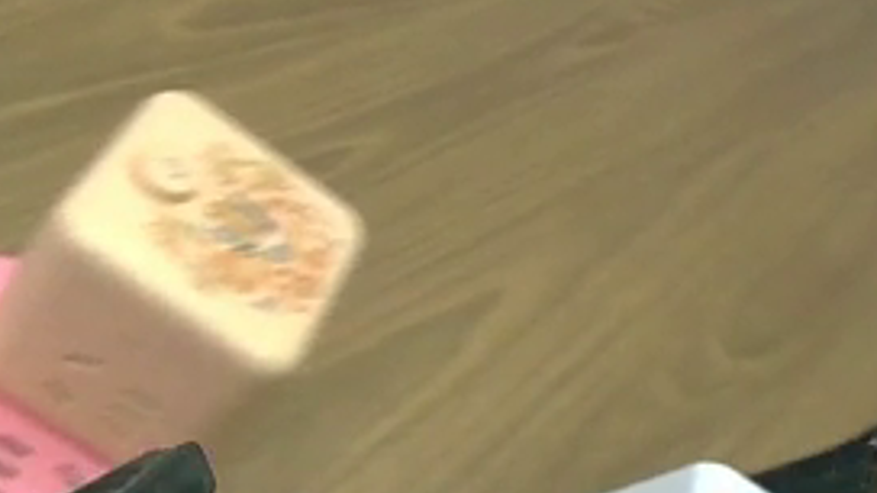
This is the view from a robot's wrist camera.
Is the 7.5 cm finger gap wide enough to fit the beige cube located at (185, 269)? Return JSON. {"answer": true}
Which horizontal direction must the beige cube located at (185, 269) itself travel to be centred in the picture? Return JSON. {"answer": "right"}
